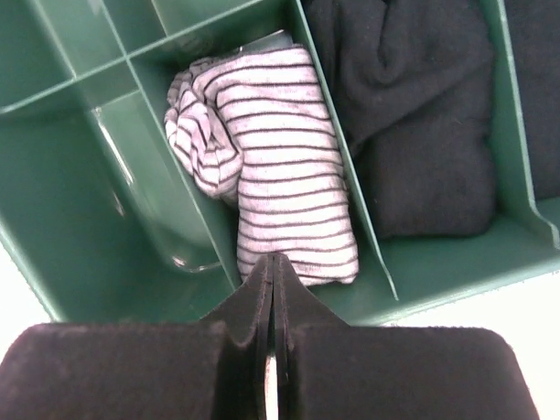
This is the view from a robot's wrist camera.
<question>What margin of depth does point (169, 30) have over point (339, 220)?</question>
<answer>1.4 inches</answer>
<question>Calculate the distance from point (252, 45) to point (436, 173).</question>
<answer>3.7 inches</answer>
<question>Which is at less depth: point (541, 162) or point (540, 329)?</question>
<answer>point (541, 162)</answer>
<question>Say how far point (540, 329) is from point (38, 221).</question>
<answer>11.3 inches</answer>
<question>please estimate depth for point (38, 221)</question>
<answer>5.3 inches</answer>
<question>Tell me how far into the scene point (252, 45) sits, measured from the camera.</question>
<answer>6.2 inches</answer>
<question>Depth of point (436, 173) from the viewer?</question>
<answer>5.5 inches</answer>
